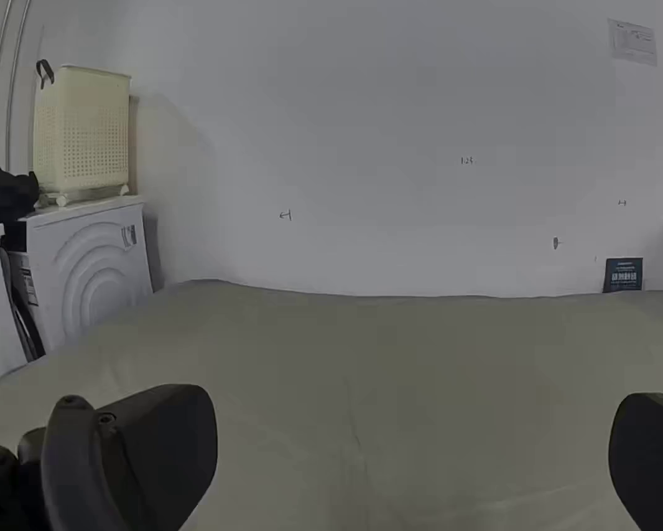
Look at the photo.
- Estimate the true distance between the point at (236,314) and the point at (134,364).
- Just about 14.4 inches.
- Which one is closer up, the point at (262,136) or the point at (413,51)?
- Closer: the point at (413,51)
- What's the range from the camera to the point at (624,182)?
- About 37.5 inches from the camera.
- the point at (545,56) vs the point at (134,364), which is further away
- That would be the point at (545,56).
